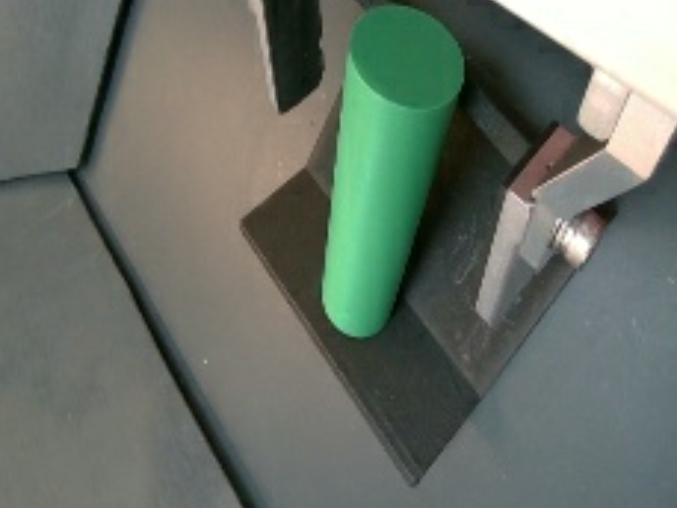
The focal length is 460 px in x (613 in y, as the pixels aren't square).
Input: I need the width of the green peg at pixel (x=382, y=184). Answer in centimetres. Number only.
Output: 3
